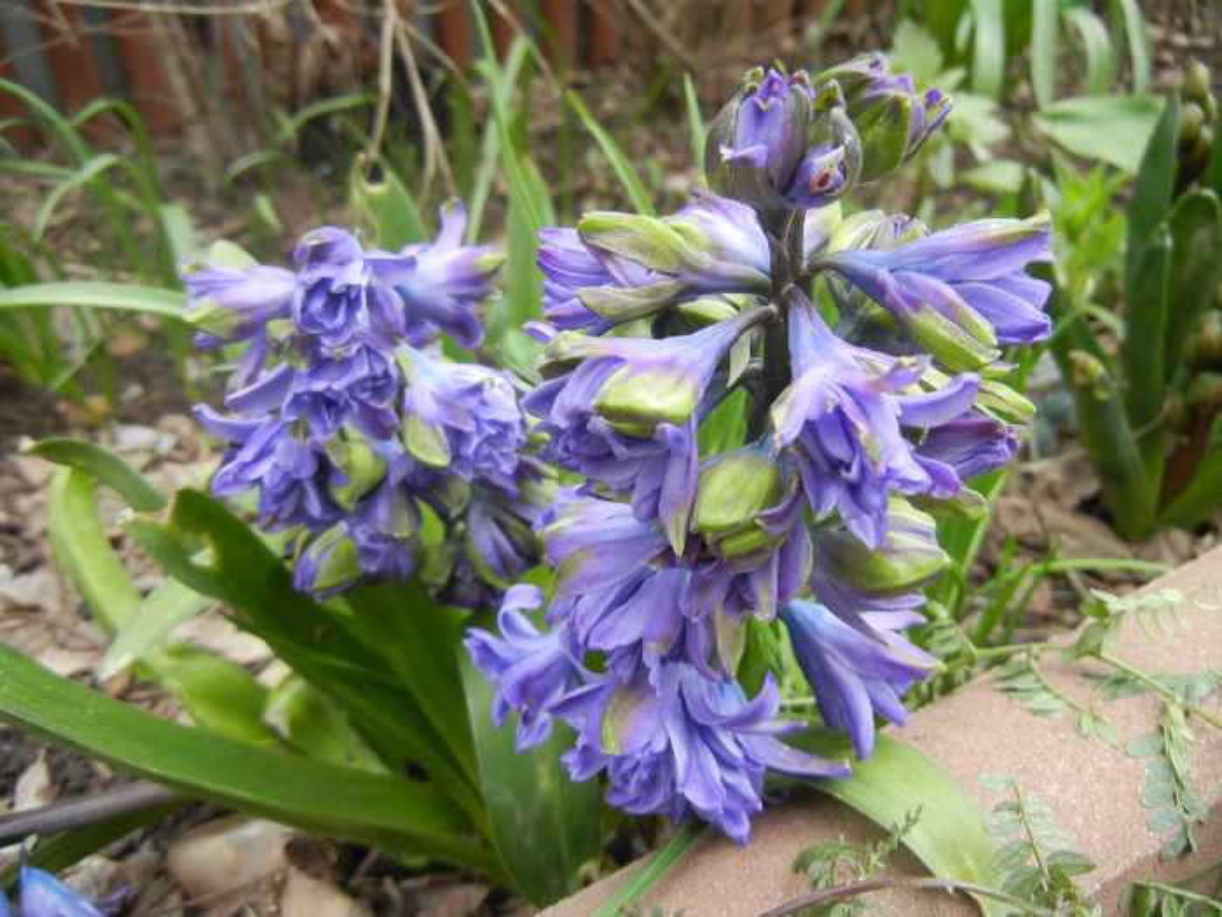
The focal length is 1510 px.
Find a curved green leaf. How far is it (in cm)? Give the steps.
Location: (121, 605)
Edge pixels: (48, 489), (264, 741)
Size in the image = sqrt((264 - 48)^2 + (741 - 489)^2) = 332 px
Real size ≈ 9.3 cm
Depth = focal length * real size / size in the image = 1510 * 9.3 / 332 = 42.3 cm
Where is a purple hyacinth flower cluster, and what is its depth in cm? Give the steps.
Location: (760, 448)
Edge pixels: (627, 804), (892, 77)
Size in the image = sqrt((892 - 627)^2 + (804 - 77)^2) = 774 px
Real size ≈ 15.1 cm
Depth = focal length * real size / size in the image = 1510 * 15.1 / 774 = 29.5 cm
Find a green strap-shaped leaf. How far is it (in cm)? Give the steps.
Location: (301, 633)
Edge pixels: (171, 514), (482, 807)
Size in the image = sqrt((482 - 171)^2 + (807 - 514)^2) = 427 px
Real size ≈ 11.3 cm
Depth = focal length * real size / size in the image = 1510 * 11.3 / 427 = 40.0 cm
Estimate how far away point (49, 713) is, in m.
0.34
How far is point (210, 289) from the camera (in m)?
0.36
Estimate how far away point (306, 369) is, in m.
0.35
